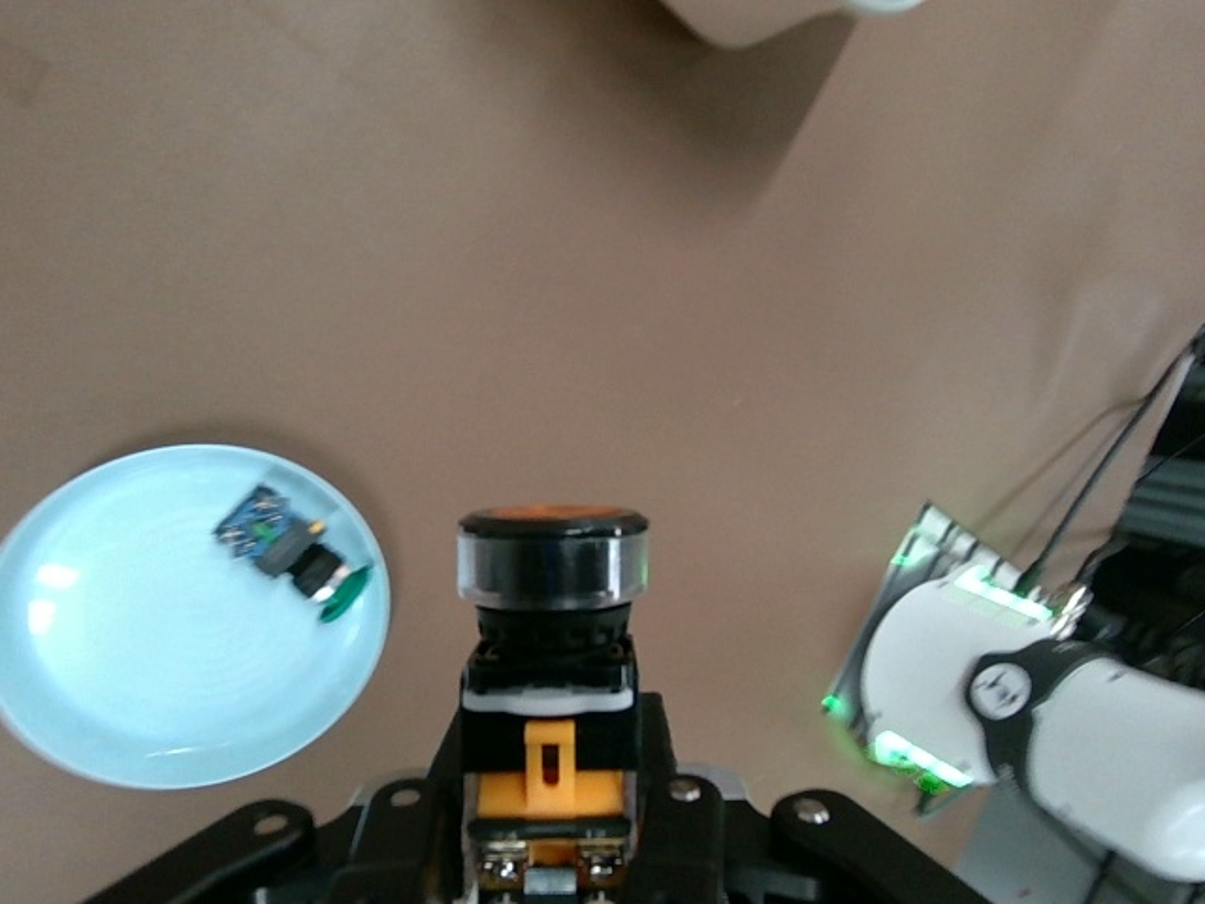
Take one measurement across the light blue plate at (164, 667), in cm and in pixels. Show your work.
True span ≈ 18.3 cm
Edges: (194, 445), (194, 786)
Apparent span = 786 - 445 = 341 px
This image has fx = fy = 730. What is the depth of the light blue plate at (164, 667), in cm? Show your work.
Distance = focal length · true span / apparent span = 730 · 18.3 / 341 = 39.2 cm
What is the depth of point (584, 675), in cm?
12.0
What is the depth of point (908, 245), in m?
0.560
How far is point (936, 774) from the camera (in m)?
0.550
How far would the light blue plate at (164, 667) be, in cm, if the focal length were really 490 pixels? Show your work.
Distance = focal length · true span / apparent span = 490 · 18.3 / 341 = 26.3 cm
